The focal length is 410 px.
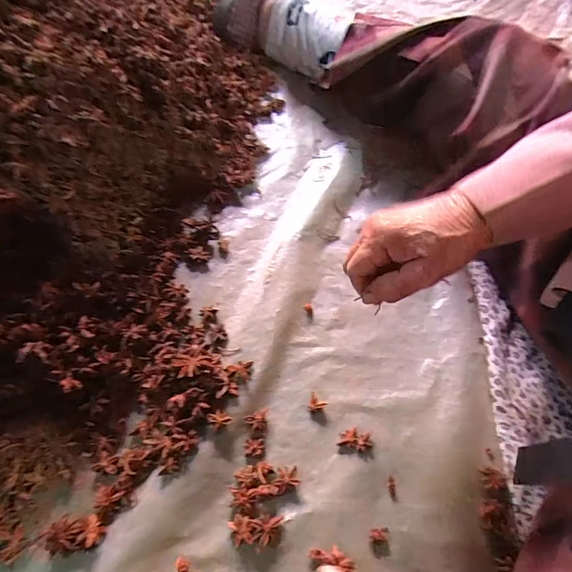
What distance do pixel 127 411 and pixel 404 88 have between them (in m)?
0.49

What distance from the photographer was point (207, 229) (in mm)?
493

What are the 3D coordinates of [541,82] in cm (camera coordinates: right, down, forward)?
(27.7, -22.1, 44.1)

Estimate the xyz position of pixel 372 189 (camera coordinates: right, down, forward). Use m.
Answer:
(0.116, -0.130, 0.548)

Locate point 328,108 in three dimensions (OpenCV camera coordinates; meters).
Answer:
(0.063, -0.262, 0.600)

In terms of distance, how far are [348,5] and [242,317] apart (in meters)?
0.68

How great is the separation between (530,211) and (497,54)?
9.42 inches

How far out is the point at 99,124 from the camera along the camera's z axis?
415mm

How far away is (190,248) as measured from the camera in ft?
1.57

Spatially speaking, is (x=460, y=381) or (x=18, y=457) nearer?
(x=18, y=457)

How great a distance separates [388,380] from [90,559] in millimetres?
309

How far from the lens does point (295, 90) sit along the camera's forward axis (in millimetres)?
627

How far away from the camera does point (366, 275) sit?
33.2 cm

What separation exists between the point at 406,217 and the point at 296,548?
0.29m

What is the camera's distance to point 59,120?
0.40 metres

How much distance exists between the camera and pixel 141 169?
0.48m

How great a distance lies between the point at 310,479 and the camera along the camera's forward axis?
0.38 metres

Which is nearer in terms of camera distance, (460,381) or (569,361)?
(569,361)

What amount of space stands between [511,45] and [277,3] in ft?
1.17

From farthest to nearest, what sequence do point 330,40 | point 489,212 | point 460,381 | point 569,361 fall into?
1. point 330,40
2. point 460,381
3. point 569,361
4. point 489,212

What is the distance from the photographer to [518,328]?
0.45 metres

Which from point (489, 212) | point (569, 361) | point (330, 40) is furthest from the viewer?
point (330, 40)
